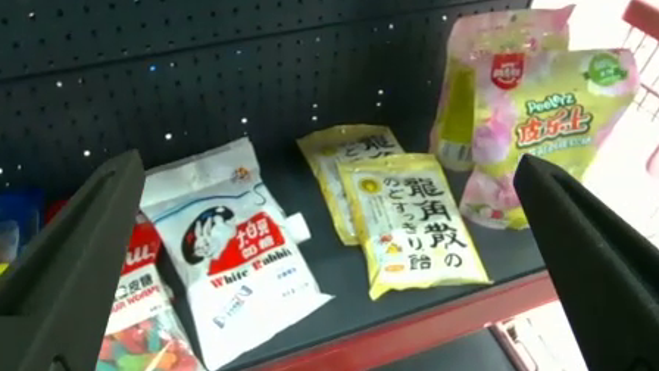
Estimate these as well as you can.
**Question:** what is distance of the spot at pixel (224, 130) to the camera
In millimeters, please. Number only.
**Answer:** 606

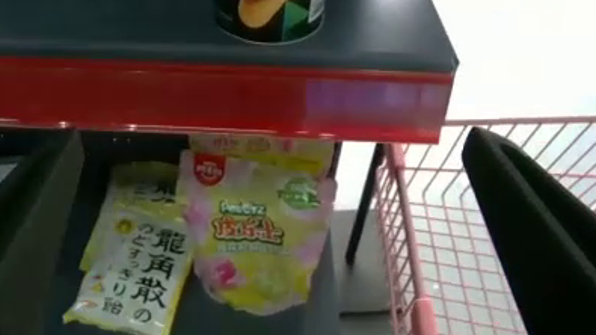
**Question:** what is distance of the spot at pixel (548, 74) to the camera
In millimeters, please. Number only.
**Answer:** 2067

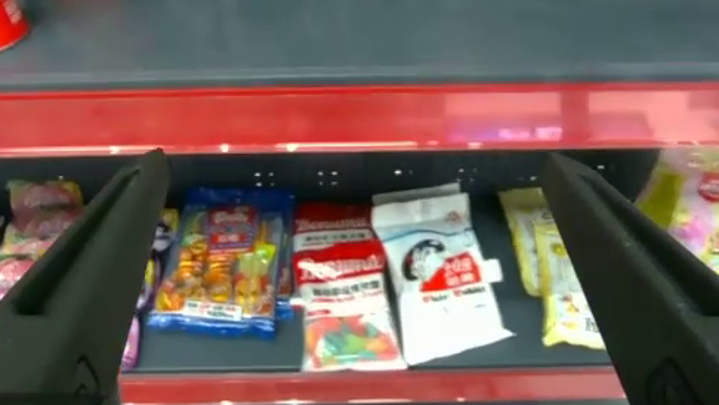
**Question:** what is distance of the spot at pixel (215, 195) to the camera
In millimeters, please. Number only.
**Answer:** 727

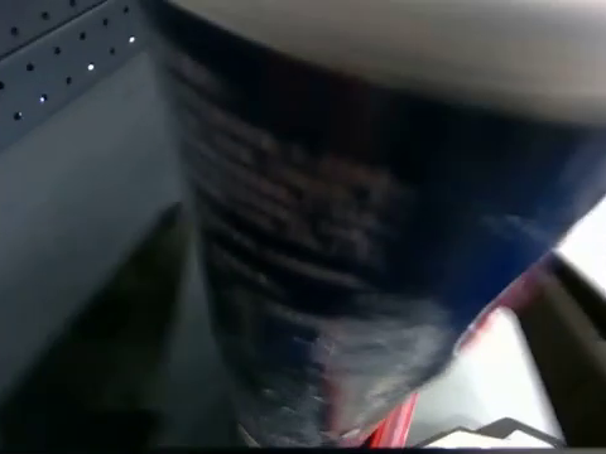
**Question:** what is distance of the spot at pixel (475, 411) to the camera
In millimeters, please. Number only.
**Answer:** 1138

